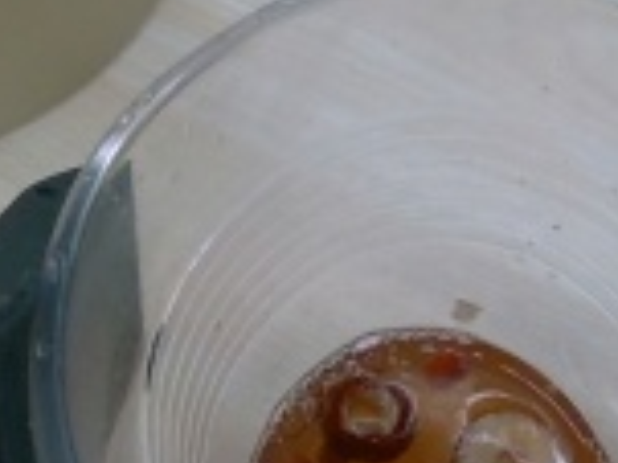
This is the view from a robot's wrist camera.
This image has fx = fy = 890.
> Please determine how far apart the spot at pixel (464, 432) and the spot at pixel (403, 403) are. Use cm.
approx 0.7 centimeters
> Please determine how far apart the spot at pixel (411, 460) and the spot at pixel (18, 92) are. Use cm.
approx 13.8 centimeters
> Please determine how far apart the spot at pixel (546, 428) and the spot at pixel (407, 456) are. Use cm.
approx 1.4 centimeters
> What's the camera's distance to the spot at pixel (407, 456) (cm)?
Maybe 9.3 centimeters.
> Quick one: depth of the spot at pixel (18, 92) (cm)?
Estimated at 19.6 centimeters.
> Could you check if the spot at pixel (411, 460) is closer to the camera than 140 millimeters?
yes
